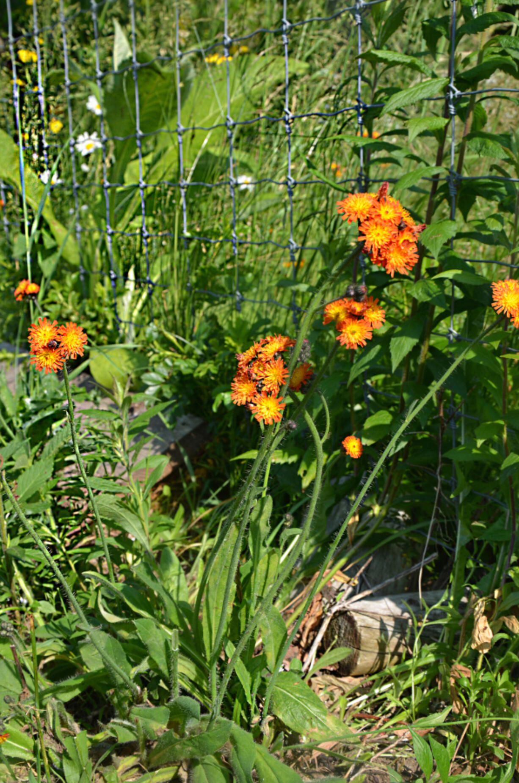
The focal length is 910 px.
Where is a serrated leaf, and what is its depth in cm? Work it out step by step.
Location: (397, 59)
Opposite edges: (364, 52), (431, 70)
Span in pixels = sqrt((431 - 364)^2 + (70 - 52)^2) = 69 px
Actual span ≈ 7.3 cm
Depth = focal length * actual span / span in pixels = 910 * 7.3 / 69 = 96.3 cm
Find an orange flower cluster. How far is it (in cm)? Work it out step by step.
Location: (383, 229)
Opposite edges: (356, 193), (412, 266)
Span in pixels = sqrt((412 - 356)^2 + (266 - 193)^2) = 92 px
Actual span ≈ 7.8 cm
Depth = focal length * actual span / span in pixels = 910 * 7.8 / 92 = 77.2 cm
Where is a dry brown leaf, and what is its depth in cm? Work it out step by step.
Location: (481, 630)
Opposite edges: (481, 600), (482, 651)
Span in pixels = sqrt((482 - 481)^2 + (651 - 600)^2) = 51 px
Actual span ≈ 5.2 cm
Depth = focal length * actual span / span in pixels = 910 * 5.2 / 51 = 92.8 cm
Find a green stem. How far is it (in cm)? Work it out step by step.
Location: (86, 477)
Opposite edges: (63, 366), (113, 583)
Span in pixels = sqrt((113 - 63)^2 + (583 - 366)^2) = 223 px
Actual span ≈ 19.9 cm
Depth = focal length * actual span / span in pixels = 910 * 19.9 / 223 = 81.2 cm
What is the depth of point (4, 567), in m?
0.994
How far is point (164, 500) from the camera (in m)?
1.335
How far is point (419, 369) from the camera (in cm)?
102.1
